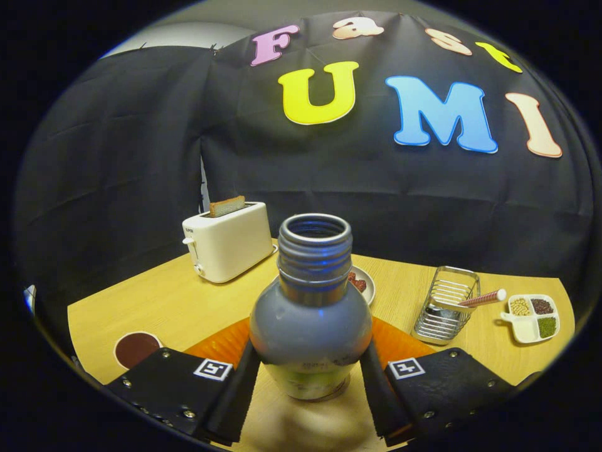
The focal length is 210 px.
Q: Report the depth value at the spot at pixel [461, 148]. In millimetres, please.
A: 373 millimetres.
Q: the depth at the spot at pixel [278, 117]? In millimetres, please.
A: 607 millimetres.
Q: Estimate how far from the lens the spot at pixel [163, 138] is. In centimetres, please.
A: 69.0 centimetres.
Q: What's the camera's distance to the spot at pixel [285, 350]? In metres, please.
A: 0.077 metres.
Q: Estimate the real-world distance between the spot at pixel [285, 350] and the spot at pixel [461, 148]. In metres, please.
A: 0.593 metres.
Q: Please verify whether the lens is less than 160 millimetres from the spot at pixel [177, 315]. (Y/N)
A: N.
